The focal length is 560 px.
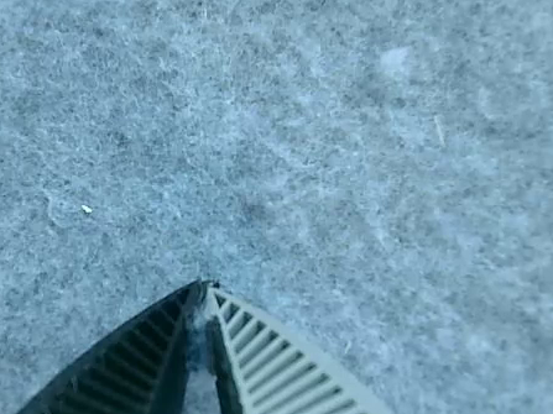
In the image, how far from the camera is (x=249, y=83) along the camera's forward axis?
0.132 m

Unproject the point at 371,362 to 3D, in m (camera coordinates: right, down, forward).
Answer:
(0.021, 0.035, 0.128)

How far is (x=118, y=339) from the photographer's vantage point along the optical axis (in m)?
0.106

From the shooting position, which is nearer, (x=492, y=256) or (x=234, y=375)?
(x=234, y=375)

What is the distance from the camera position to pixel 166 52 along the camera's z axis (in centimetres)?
13.5

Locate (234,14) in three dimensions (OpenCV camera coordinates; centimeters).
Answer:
(-1.0, -4.6, 13.4)

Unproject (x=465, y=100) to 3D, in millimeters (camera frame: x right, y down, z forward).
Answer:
(42, -24, 130)

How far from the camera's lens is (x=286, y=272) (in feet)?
0.425

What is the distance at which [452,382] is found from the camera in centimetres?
12.6

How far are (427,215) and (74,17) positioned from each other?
0.322 feet

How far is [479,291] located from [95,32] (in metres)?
0.109

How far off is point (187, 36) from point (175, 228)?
0.046m

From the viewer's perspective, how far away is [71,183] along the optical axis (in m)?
0.135

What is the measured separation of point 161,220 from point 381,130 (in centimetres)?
5.5

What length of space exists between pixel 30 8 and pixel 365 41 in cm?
8.4

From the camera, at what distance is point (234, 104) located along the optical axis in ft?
0.434

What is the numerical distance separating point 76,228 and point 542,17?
0.117 metres

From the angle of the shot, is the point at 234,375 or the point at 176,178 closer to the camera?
the point at 234,375

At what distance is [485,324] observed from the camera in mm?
127

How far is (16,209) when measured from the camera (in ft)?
0.446
